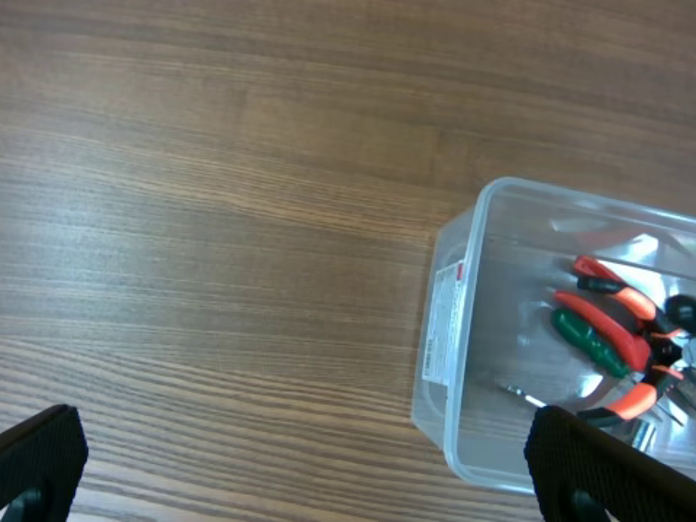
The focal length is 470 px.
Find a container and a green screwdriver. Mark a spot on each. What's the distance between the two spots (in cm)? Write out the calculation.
Container: pixel (509, 245), depth: about 38.7 cm
Green screwdriver: pixel (572, 326), depth: about 37.3 cm
Offset in the image plane: about 7.9 cm
Depth offset = 38.7 - 37.3 = 1.4 cm
Total distance = sqrt(offset in the image plane^2 + depth offset^2) = sqrt(7.9^2 + 1.4^2) = 8.0 cm
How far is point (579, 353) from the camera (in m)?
0.383
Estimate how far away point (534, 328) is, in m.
0.381
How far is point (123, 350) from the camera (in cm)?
34.3
